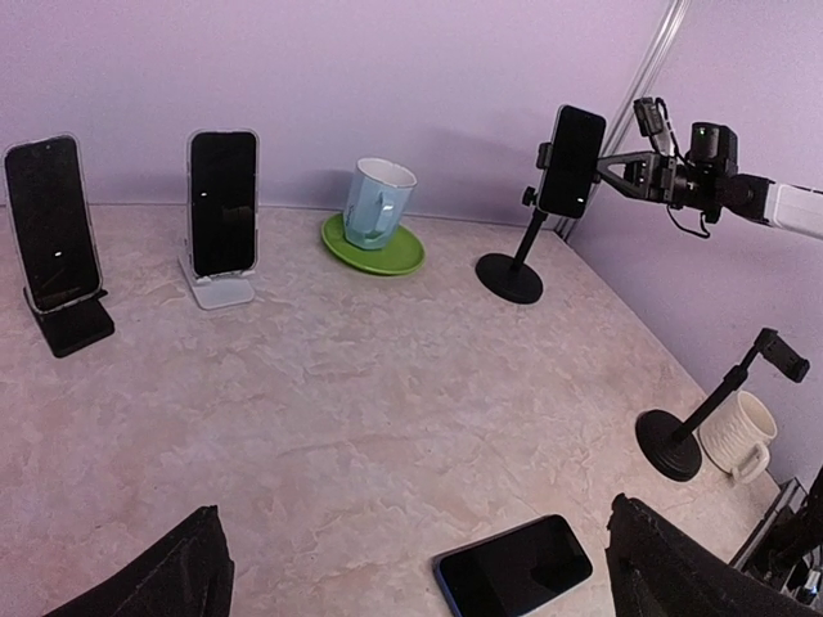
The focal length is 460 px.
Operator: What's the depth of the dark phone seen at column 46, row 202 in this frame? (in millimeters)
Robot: approx. 287 mm
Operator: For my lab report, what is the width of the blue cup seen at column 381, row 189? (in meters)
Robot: approx. 0.073 m
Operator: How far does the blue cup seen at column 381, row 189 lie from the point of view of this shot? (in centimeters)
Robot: approx. 55.1 cm
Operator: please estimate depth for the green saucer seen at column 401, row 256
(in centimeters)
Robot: approx. 64.3 cm
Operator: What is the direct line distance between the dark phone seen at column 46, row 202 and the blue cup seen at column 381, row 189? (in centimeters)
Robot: approx. 38.1 cm
